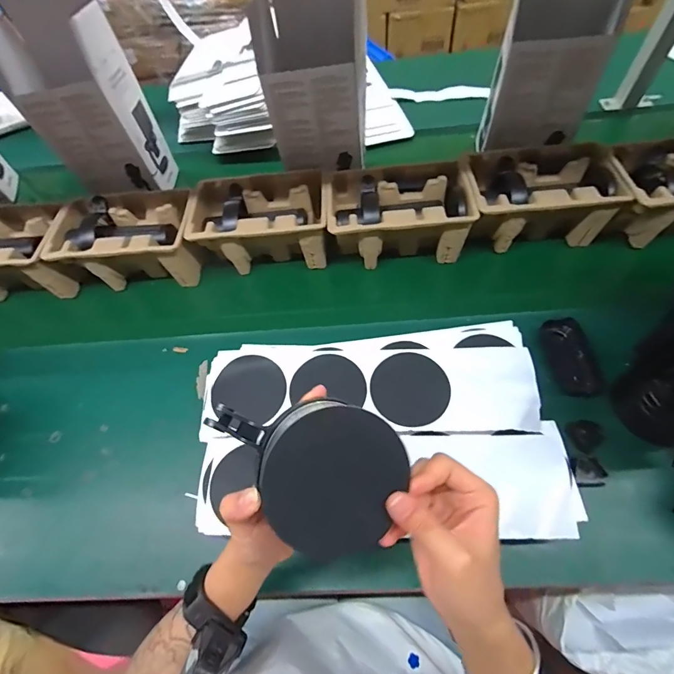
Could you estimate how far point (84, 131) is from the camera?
657 millimetres

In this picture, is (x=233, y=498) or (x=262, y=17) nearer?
(x=233, y=498)

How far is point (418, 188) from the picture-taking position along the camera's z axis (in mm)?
613

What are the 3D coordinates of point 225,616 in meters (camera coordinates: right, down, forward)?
(-0.097, 0.244, 0.322)

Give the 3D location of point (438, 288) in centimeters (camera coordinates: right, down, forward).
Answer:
(16.9, -8.1, 61.8)

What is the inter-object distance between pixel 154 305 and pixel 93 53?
408mm

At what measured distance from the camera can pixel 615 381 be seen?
478 mm

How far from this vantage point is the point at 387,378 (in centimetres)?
45.5

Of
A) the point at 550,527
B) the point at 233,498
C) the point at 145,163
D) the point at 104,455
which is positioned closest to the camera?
the point at 233,498

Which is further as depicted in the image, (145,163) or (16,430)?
(145,163)

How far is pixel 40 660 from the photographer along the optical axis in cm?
63.3

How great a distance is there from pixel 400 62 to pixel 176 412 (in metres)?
1.142

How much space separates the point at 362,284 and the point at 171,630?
50.6 cm

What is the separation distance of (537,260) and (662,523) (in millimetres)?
398

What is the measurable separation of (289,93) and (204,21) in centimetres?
138.0

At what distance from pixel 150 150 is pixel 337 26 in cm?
42.1

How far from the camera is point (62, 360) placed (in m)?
0.599

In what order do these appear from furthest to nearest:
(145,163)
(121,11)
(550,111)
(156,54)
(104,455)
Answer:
(156,54)
(121,11)
(145,163)
(550,111)
(104,455)

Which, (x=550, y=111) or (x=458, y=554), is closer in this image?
(x=458, y=554)

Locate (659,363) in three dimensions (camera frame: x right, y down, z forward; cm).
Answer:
(32.9, 2.7, 37.6)

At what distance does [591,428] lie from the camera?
467 mm

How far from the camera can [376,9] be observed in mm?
1422

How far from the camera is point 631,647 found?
57.6cm
